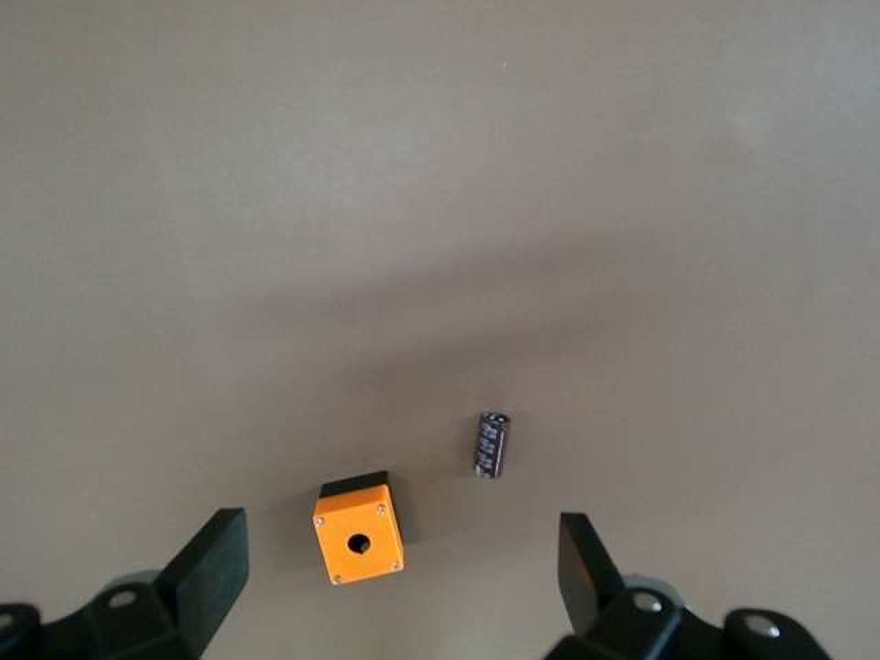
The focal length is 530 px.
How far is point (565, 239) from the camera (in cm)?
52.4
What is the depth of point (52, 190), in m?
0.469
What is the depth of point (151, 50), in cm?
45.3
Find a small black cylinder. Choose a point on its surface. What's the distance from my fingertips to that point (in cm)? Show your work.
Where the fingertips would meet: pixel (408, 525), depth ≈ 16.4 cm
Small black cylinder: pixel (492, 422), depth ≈ 54.0 cm
Ahead = object depth - fingertip depth = 54.0 - 16.4 = 37.6 cm
Right of the fingertips ≈ 6.1 cm
Down from the fingertips ≈ 3.2 cm
Total distance = √(ahead² + right² + down²) = √(37.6² + 6.1² + 3.2²) = 38.2 cm
